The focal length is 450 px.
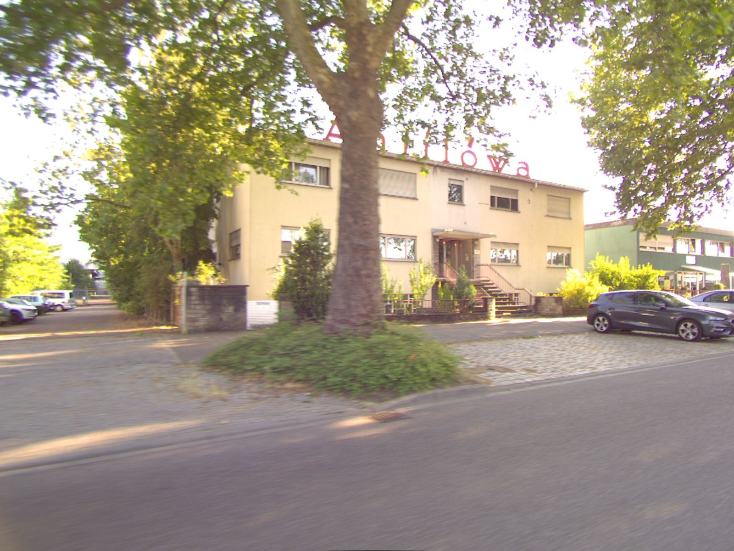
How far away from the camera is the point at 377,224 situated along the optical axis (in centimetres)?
808

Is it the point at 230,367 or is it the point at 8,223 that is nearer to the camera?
the point at 8,223

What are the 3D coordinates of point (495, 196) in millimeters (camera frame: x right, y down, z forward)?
(8846, -5221, 31019)

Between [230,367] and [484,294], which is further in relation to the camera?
[484,294]

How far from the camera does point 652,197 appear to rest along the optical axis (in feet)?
73.0

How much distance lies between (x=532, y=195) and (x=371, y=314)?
78.1 feet

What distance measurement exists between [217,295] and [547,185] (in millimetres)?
23351

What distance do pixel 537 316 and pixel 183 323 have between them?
15.1 meters

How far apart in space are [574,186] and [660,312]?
61.1 ft

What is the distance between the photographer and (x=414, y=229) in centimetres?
2404

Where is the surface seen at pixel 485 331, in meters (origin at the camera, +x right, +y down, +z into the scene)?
(3.89, 1.76, 14.81)

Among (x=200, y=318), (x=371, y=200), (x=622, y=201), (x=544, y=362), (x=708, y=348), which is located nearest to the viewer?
(x=371, y=200)

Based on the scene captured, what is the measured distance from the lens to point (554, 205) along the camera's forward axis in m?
29.8

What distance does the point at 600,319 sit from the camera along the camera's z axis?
15334 mm

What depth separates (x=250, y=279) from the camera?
19668 millimetres

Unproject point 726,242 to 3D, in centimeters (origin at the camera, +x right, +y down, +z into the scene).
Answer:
(3343, -295, 4128)

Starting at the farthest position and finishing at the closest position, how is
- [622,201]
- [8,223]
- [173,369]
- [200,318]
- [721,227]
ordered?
[721,227] → [622,201] → [200,318] → [173,369] → [8,223]

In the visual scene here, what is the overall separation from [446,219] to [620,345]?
14190 millimetres

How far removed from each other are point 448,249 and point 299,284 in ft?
46.0

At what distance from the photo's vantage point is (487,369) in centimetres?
864

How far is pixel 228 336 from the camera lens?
13775mm

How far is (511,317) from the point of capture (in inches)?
792

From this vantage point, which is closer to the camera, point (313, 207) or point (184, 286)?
point (184, 286)
